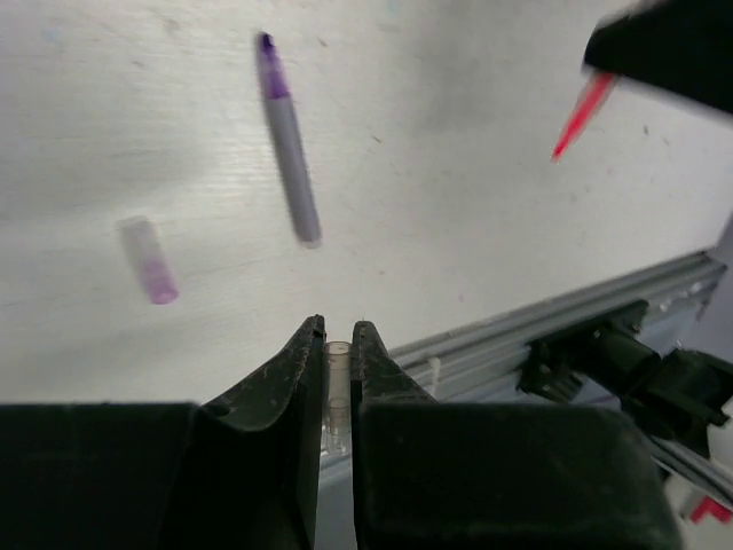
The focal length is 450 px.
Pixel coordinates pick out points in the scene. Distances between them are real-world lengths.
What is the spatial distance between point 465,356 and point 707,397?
217 mm

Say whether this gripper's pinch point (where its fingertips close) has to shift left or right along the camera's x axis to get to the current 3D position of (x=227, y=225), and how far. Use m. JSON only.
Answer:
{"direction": "left", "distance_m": 0.060}

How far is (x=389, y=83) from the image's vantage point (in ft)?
0.766

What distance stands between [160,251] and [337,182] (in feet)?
0.318

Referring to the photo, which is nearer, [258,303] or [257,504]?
[257,504]

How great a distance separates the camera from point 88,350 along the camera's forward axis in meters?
0.217

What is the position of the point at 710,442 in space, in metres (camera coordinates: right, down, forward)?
(0.302, 0.140, 0.380)

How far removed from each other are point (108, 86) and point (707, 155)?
0.537 meters

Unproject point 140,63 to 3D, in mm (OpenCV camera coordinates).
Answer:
(-85, -84, 174)

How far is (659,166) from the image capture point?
41.6cm

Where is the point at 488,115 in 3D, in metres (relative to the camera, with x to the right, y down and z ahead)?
(0.081, -0.102, 0.279)

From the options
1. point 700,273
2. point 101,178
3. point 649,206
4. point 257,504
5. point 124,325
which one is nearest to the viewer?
point 257,504

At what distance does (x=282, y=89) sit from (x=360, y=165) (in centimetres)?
6.1

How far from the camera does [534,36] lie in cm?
26.8

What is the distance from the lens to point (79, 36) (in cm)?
16.1

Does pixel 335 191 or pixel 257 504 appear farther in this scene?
pixel 335 191

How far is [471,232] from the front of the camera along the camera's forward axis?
0.322 meters

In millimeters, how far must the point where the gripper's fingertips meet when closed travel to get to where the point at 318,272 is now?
121

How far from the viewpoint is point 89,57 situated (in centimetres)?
16.5

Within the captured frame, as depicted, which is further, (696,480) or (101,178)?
(696,480)

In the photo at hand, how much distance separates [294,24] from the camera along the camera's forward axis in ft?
0.645

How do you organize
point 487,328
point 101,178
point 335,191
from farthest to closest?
point 487,328
point 335,191
point 101,178

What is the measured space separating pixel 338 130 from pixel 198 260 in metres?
0.097

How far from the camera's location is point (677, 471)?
0.647 meters

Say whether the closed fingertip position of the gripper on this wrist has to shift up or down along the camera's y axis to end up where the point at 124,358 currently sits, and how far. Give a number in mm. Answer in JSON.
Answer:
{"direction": "down", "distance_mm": 23}

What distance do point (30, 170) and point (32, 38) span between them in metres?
0.047

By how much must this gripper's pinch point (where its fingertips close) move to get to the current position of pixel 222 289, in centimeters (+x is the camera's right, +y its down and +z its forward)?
(-6.7, -1.1, 9.0)
